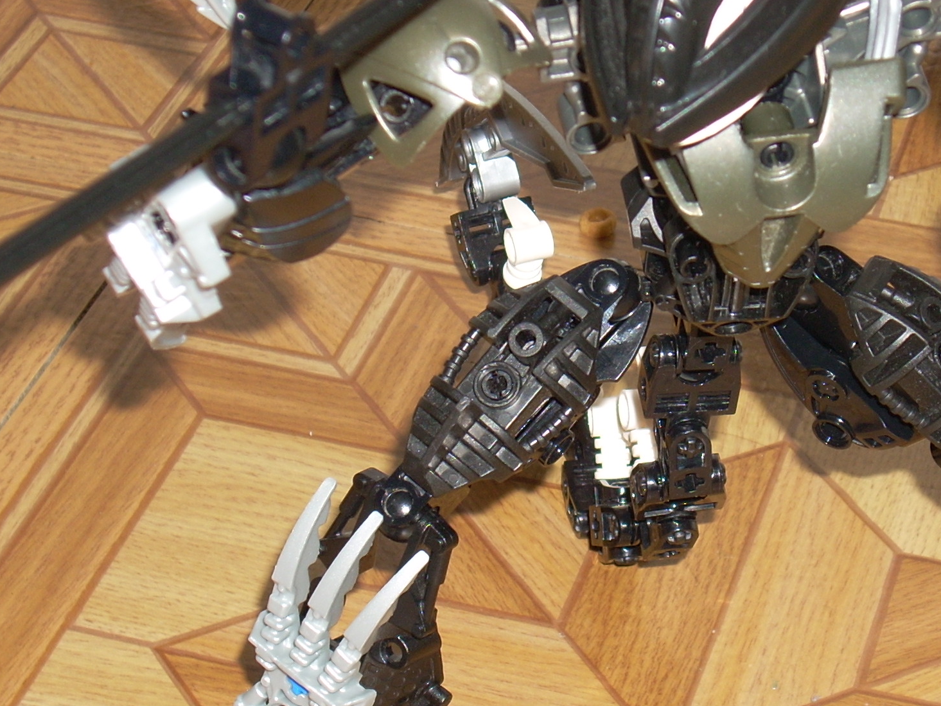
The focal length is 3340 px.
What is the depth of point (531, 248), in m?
0.682
